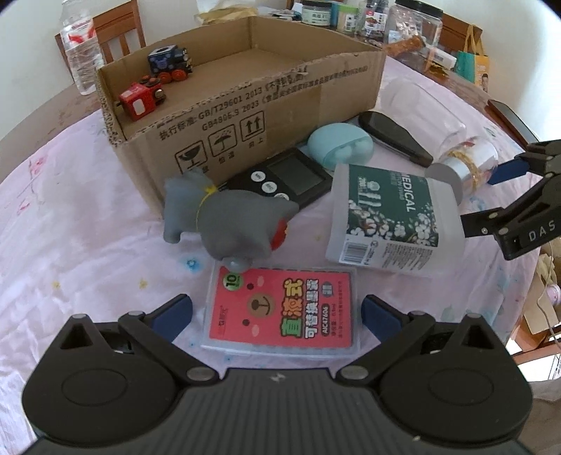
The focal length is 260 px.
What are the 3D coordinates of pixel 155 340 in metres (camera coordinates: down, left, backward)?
(0.034, 0.039, -0.073)

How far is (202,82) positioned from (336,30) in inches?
17.39

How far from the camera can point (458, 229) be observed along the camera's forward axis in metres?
0.13

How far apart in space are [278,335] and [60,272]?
17.3 centimetres

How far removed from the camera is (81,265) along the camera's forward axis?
6.12 inches

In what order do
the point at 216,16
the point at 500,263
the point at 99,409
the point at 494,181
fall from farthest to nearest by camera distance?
the point at 216,16
the point at 494,181
the point at 500,263
the point at 99,409

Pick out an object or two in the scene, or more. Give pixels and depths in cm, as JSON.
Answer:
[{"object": "red card pack", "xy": [286, 308], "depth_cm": 14.0}]

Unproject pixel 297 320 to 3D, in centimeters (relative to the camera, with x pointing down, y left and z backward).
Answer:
(4.6, -1.1, -13.6)

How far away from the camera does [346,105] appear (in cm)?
21.7

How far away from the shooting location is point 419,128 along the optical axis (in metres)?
0.21

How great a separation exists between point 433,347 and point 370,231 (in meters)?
0.07

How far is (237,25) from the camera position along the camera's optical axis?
0.30 metres

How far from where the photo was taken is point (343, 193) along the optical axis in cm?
14.3

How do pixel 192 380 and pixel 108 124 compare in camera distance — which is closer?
pixel 192 380

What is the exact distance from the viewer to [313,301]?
14.2 cm

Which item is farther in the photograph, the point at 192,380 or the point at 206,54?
the point at 206,54

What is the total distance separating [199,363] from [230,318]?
0.07m

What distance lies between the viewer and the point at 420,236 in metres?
0.13
